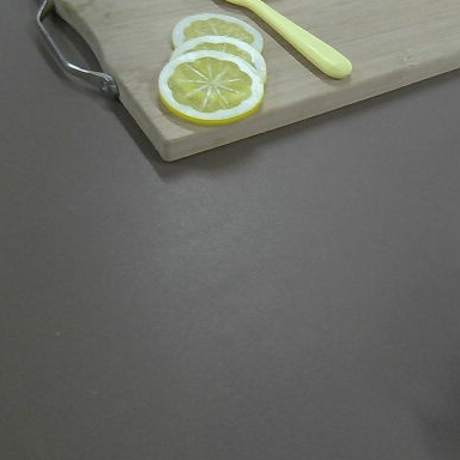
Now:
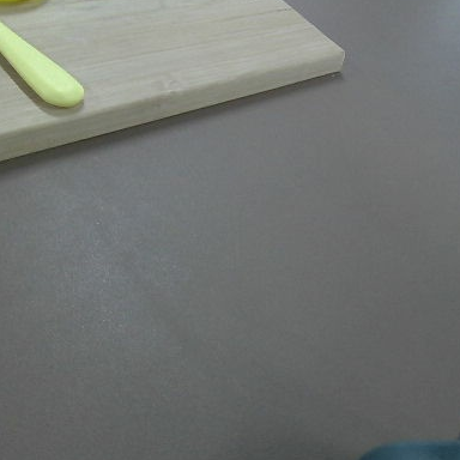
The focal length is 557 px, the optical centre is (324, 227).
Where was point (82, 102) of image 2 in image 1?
[350, 74]
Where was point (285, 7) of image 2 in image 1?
out of view
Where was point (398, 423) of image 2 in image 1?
out of view
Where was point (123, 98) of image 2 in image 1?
[377, 71]
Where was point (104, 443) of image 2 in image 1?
[432, 331]
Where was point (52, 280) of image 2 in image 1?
[360, 214]
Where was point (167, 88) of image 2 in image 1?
[406, 61]
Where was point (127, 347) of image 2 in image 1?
[427, 265]
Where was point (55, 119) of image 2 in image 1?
[333, 88]
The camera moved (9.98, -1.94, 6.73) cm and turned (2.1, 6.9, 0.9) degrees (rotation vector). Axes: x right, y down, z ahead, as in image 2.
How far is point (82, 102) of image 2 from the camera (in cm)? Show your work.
In image 1: (350, 74)
Lens distortion: small
Without the rotation = (350, 74) rotated by (-2.1, -6.9, -0.9) degrees = (281, 96)
Parallax in x = 281 − 82 = 199 px
Pixels from centre = 281 − 324 = -43 px
Depth = (focal length × move right − pixels from centre × move ahead) ÷ parallax = (557 × 9.98 − (-43) × 6.73) ÷ 199 = (5558.86 − (-289.39)) ÷ 199 = 5848.25 ÷ 199 = 29.4 cm
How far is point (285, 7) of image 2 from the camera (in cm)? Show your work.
In image 1: out of view, so can't triangulate
Estimated depth ≈ 43.4 cm
